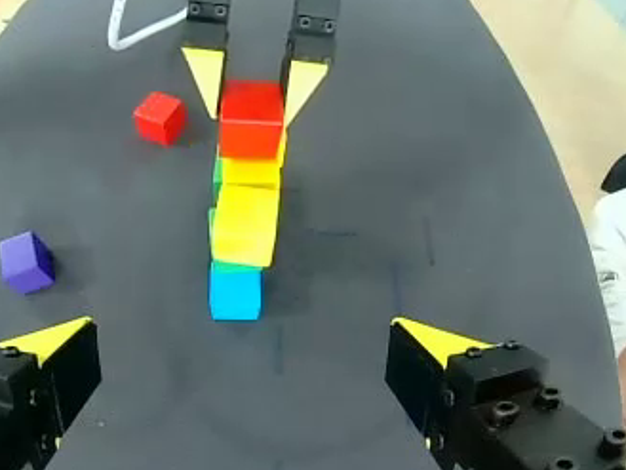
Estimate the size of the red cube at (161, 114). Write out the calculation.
Real span ≈ 4.1 cm
Opposite edges: (148, 140), (171, 96)
Apparent span = sqrt((171 - 148)^2 + (140 - 96)^2) = 50 px
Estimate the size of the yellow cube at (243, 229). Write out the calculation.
Real span ≈ 3.8 cm
Opposite edges: (239, 262), (249, 187)
Apparent span = sqrt((249 - 239)^2 + (262 - 187)^2) = 76 px
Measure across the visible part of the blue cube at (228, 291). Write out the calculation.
Real span ≈ 3.0 cm
Opposite edges: (210, 291), (261, 291)
Apparent span = 261 - 210 = 51 px
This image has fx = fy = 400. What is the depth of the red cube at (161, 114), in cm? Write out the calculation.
Depth = focal length * real span / apparent span = 400 * 4.1 / 50 = 32.8 cm
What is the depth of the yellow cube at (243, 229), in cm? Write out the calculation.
Depth = focal length * real span / apparent span = 400 * 3.8 / 76 = 20.0 cm
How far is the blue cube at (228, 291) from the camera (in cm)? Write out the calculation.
Depth = focal length * real span / apparent span = 400 * 3.0 / 51 = 23.5 cm
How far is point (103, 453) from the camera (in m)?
0.19
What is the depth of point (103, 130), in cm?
34.3
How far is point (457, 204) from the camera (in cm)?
30.7
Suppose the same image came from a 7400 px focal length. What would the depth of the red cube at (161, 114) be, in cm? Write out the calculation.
Depth = focal length * real span / apparent span = 7400 * 4.1 / 50 = 606.8 cm
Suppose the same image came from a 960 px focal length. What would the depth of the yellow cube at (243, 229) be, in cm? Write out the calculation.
Depth = focal length * real span / apparent span = 960 * 3.8 / 76 = 48.0 cm
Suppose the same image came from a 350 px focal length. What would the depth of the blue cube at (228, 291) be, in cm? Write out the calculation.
Depth = focal length * real span / apparent span = 350 * 3.0 / 51 = 20.6 cm
